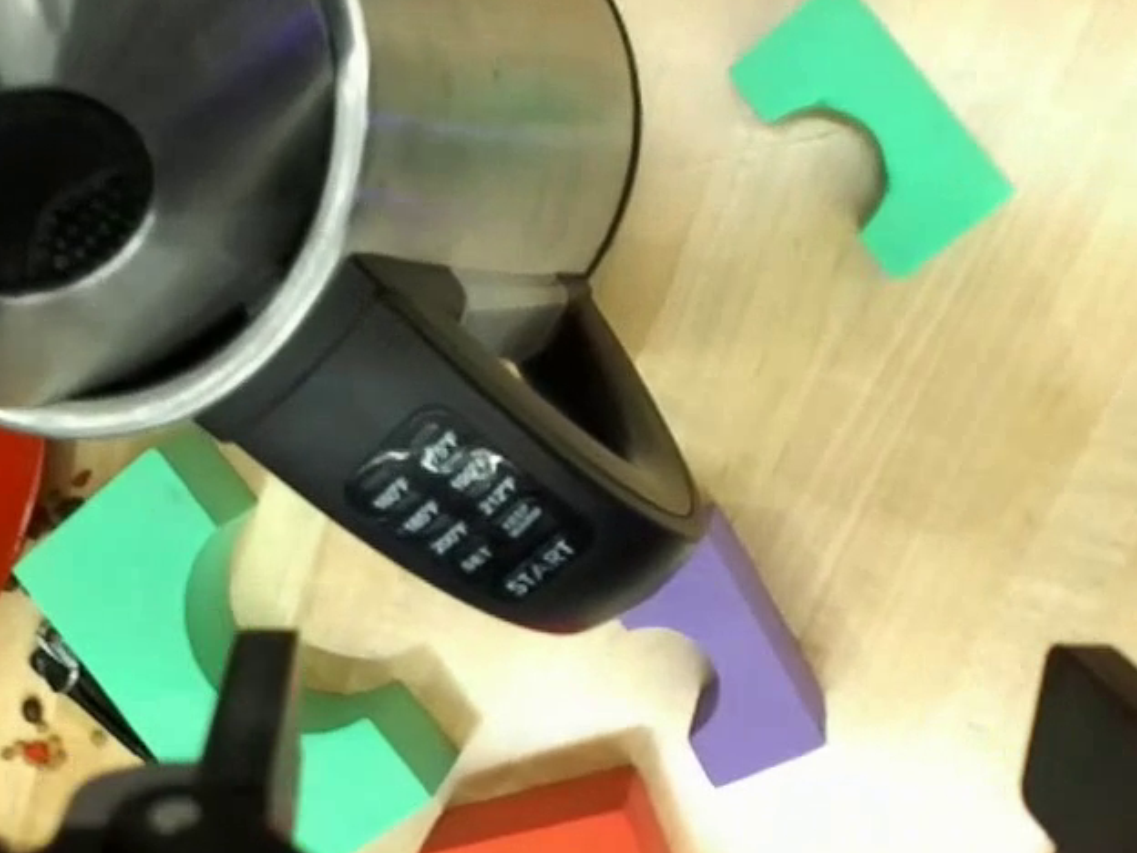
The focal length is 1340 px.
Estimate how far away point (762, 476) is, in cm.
43.0
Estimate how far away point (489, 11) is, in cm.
28.6
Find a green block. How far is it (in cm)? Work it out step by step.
Position in the image: (831, 61)
Edges: (781, 22), (955, 238)
Span in pixels = sqrt((955 - 781)**2 + (238 - 22)**2) = 277 px
Physical span ~ 7.5 cm
Depth = focal length * physical span / span in pixels = 1340 * 7.5 / 277 = 36.3 cm
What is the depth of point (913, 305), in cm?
40.4
